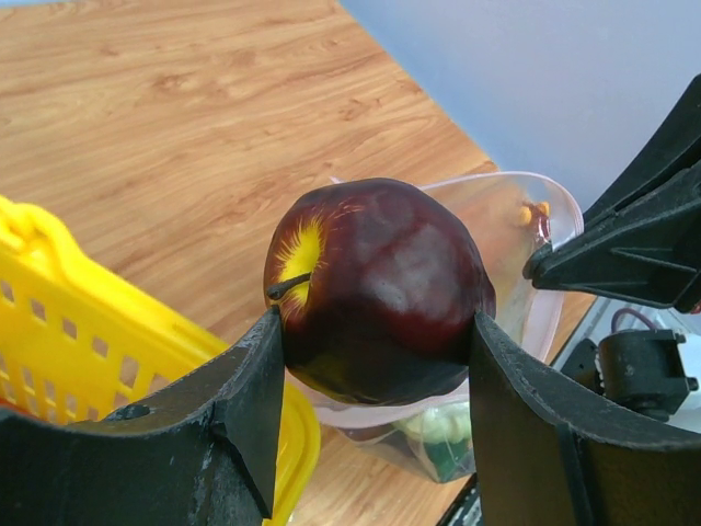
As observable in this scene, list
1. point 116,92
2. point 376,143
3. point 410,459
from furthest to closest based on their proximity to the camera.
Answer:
point 376,143, point 116,92, point 410,459

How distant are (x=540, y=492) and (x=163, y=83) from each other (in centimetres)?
61.2

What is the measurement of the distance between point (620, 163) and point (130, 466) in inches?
30.47

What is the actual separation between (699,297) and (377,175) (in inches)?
17.76

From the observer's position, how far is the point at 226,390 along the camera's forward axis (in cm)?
8.7

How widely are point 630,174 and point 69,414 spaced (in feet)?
1.16

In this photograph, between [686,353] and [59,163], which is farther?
[59,163]

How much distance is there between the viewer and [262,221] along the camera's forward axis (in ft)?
1.72

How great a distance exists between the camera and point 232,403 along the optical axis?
82 millimetres

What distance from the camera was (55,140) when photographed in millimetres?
487

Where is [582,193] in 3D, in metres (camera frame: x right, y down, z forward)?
(0.374, -0.112, 0.735)

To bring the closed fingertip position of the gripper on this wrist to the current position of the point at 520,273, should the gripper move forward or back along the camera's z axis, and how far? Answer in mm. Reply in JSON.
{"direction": "forward", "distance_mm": 65}

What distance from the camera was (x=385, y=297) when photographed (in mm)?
121

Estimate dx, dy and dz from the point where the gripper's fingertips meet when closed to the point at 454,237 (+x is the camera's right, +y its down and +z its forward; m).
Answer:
(0.020, -0.026, -0.012)

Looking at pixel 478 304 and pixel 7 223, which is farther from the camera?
pixel 7 223

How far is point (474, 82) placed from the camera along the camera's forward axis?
772mm

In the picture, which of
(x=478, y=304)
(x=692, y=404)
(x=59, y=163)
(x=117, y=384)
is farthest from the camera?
(x=59, y=163)

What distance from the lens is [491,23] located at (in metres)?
0.71

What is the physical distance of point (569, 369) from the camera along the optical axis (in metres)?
0.56

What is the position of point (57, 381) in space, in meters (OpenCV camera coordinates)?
(-0.163, 0.067, 0.275)

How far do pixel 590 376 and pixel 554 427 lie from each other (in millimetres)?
507

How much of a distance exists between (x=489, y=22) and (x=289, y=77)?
12.58 inches

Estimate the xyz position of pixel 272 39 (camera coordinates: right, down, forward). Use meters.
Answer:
(-0.111, -0.320, 0.689)

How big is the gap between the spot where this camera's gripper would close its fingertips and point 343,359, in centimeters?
2.4

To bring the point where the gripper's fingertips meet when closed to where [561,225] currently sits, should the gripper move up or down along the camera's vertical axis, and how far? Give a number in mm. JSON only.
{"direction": "up", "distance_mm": 36}

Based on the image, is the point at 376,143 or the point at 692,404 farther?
the point at 376,143

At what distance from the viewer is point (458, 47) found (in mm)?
762
